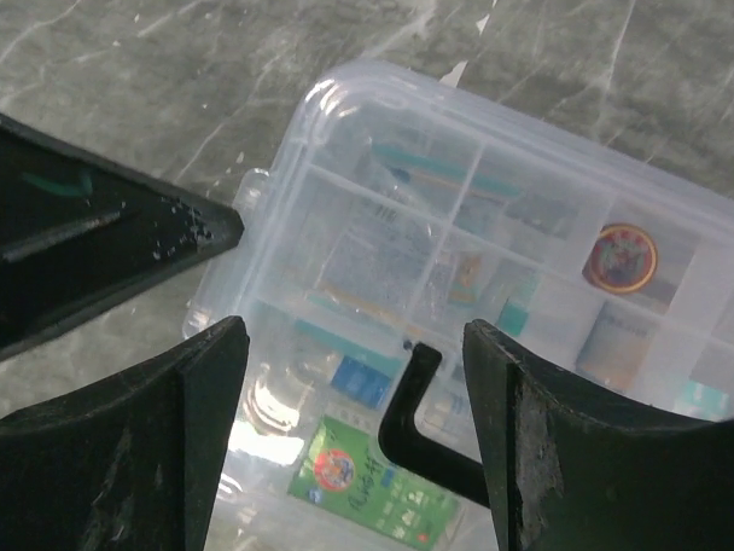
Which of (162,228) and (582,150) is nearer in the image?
(162,228)

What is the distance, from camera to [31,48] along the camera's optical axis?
30.6 centimetres

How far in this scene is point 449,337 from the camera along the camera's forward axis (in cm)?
27.9

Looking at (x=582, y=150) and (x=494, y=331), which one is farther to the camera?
(x=582, y=150)

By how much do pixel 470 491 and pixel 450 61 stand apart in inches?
9.12

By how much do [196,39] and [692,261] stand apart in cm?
32.6

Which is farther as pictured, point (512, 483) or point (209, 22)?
point (209, 22)

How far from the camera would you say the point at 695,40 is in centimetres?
26.2

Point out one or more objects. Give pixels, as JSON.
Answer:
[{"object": "handle", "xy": [400, 434]}, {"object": "lid", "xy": [484, 238]}]

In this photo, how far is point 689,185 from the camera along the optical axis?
0.874 ft

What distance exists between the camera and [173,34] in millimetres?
295

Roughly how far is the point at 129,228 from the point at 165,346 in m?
0.18

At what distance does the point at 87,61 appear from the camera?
0.991ft

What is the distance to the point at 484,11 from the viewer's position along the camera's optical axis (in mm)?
273

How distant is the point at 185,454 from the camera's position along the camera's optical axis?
0.10m

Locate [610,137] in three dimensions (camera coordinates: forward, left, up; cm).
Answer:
(27.0, -14.1, 8.0)

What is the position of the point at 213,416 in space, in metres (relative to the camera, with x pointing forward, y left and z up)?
(0.119, 0.039, -0.035)

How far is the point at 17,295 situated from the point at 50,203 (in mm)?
27
